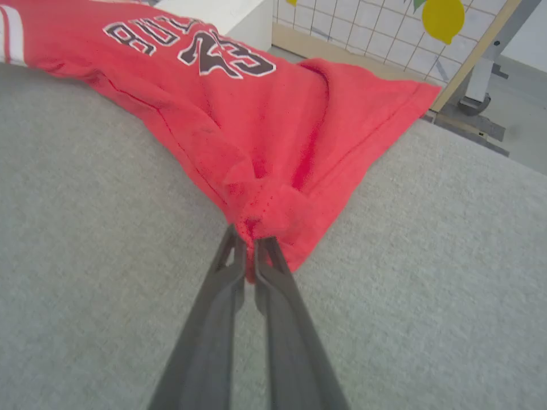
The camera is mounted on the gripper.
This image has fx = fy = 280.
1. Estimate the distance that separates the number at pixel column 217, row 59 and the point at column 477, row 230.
0.223 meters.
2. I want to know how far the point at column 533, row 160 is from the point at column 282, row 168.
0.764 meters.
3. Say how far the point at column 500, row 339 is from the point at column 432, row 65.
0.664 meters.
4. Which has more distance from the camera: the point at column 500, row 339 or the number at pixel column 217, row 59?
The number at pixel column 217, row 59.
